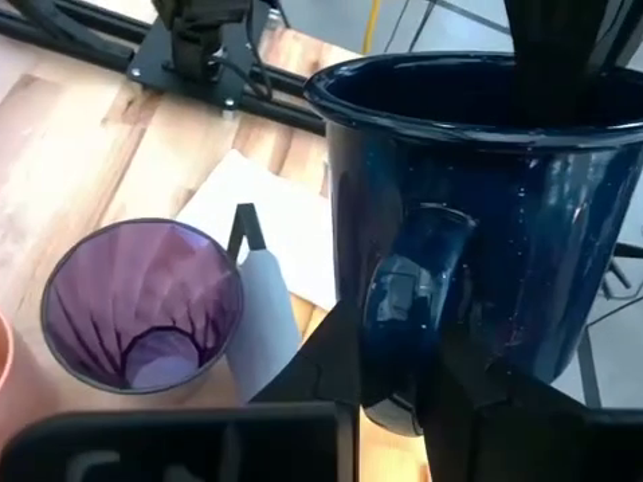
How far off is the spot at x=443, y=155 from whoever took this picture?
9.4 cm
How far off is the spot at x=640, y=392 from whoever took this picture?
155.3 cm
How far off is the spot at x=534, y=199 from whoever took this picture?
9.5 cm
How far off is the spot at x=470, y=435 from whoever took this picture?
6.2 cm
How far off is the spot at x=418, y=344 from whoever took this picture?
8.5 cm
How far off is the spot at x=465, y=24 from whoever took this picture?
242.4 cm
